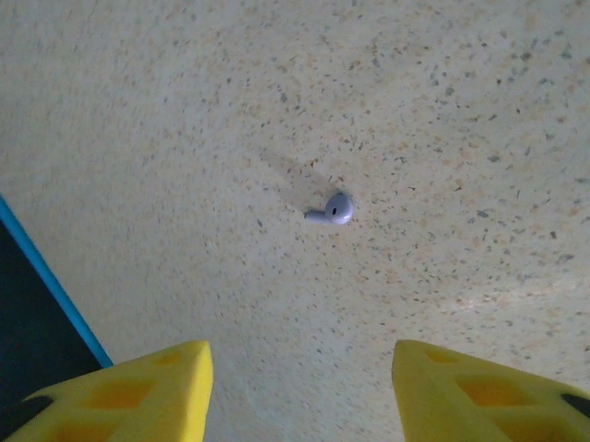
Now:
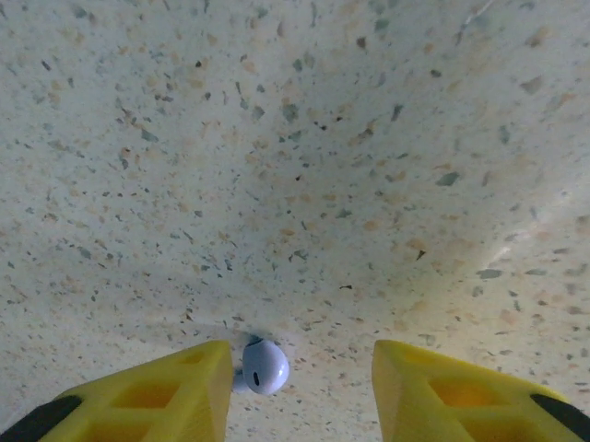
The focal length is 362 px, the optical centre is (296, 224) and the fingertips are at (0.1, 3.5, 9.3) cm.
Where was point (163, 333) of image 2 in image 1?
[287, 166]
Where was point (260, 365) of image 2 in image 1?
[339, 206]
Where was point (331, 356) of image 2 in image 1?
[374, 225]
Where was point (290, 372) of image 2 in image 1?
[344, 224]
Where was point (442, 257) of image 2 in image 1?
[467, 195]
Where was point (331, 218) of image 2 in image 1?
[431, 149]
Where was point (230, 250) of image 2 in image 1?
[368, 139]
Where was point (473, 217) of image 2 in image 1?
[492, 182]
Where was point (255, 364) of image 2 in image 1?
[337, 203]
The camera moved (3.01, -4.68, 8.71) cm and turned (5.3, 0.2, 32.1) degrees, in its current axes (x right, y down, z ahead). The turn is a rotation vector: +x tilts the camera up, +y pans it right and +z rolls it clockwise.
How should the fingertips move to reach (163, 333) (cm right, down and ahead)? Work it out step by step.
Match in image 1: (287, 166)
Lens distortion: small
Without the rotation = (287, 166) rotated by (-5.3, -0.2, -32.1) degrees = (266, 212)
Disparity in y = 212 - 333 = -121 px
Pixels from centre = 212 - 224 = -12 px
Depth = (focal length * move down - pixels from centre * move ahead) / disparity = (362 * (-4.68) - (-12) * 8.71) / (-121) = (-1694.16 - (-104.52)) / (-121) = -1589.64 / (-121) = 13.1 cm
Right of the camera = (x - centre x) * depth / focal length = (163 - 296) * 13.1 / 362 = -4.8 cm
Down from the camera = (y - centre y) * depth / focal length = (333 - 224) * 13.1 / 362 = 3.9 cm
From the fingertips = (right, down, depth) - fingertips = (-4.8, 3.9, 13.1) - (0.1, 3.5, 9.3) = (-4.9, 0.4, 3.8) cm
If I closed now, would that point be between the fingertips? no
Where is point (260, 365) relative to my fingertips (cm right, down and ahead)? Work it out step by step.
Match in image 1: (339, 206)
Lens distortion: small
Without the rotation = (339, 206) rotated by (-5.3, -0.2, -32.1) degrees = (331, 218)
Disparity in y = 218 - 365 = -147 px
Pixels from centre = 218 - 224 = -6 px
Depth = (focal length * move down - pixels from centre * move ahead) / disparity = (362 * (-4.68) - (-6) * 8.71) / (-147) = (-1694.16 - (-52.26)) / (-147) = -1641.9 / (-147) = 11.2 cm
Right of the camera = (x - centre x) * depth / focal length = (260 - 296) * 11.2 / 362 = -1.1 cm
Down from the camera = (y - centre y) * depth / focal length = (365 - 224) * 11.2 / 362 = 4.4 cm
From the fingertips = (right, down, depth) - fingertips = (-1.1, 4.4, 11.2) - (0.1, 3.5, 9.3) = (-1.2, 0.9, 1.9) cm
If I closed now, would that point be between the fingertips? maybe
